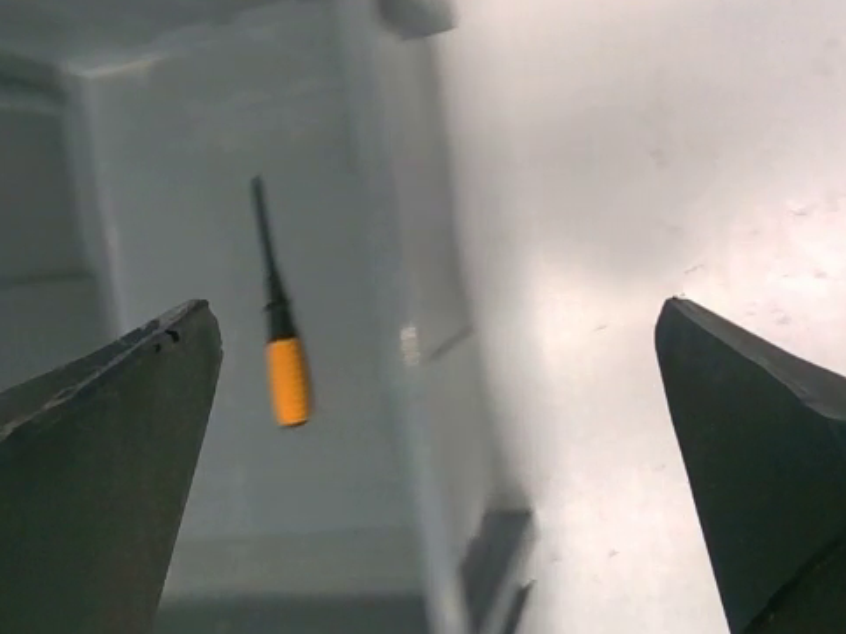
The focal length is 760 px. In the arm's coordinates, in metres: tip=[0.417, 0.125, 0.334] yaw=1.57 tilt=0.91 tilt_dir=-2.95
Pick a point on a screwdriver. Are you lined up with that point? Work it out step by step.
Screwdriver: at (282, 351)
Spot straight below the gripper: (573, 254)
Error right in the image ≈ -0.183 m
Error up in the image ≈ -0.062 m
Image right, in the arm's axes = (cos(yaw), sin(yaw)) = (cos(1.57), sin(1.57)) = (0.001, 1.000)
Image up, in the arm's axes = (-sin(yaw), cos(yaw)) = (-1.000, 0.001)
Move = error right × image right + error up × image up = -0.183 × (0.001, 1.000) + (-0.062) × (-1.000, 0.001) = (0.062, -0.183) m
Target = tip + move = (0.417, 0.125) + (0.062, -0.183) = (0.479, -0.058) m
Distance to move = √(0.062² + (-0.183)²) = 0.193 m
Lined up (within 0.02 m)? 0.193 ≥ 0.02, so no
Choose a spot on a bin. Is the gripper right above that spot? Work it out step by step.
Bin: at (158, 48)
Spot straight below the gripper: (573, 254)
Error right in the image ≈ -0.275 m
Error up in the image ≈ 0.139 m
Image right, in the arm's axes = (cos(yaw), sin(yaw)) = (cos(1.57), sin(1.57)) = (0.001, 1.000)
Image up, in the arm's axes = (-sin(yaw), cos(yaw)) = (-1.000, 0.001)
Move = error right × image right + error up × image up = -0.275 × (0.001, 1.000) + 0.139 × (-1.000, 0.001) = (-0.139, -0.275) m
Target = tip + move = (0.417, 0.125) + (-0.139, -0.275) = (0.278, -0.150) m
Distance to move = √((-0.139)² + (-0.275)²) = 0.308 m
Lined up (within 0.02 m)? 0.308 ≥ 0.02, so no
